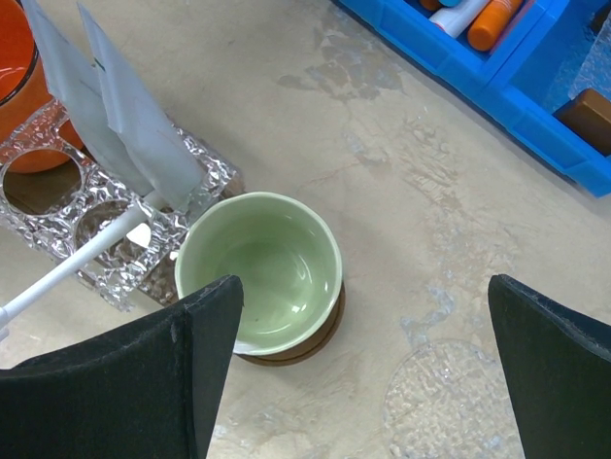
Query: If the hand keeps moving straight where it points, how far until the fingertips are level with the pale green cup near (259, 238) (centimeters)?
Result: Around 10.3 cm.
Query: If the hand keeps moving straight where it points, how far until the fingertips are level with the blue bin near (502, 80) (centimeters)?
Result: Around 24.4 cm.
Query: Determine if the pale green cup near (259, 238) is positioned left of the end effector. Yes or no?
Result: Yes.
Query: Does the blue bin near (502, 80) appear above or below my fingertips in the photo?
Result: Above.
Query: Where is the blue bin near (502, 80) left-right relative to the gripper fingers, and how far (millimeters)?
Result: Right: 114 mm.
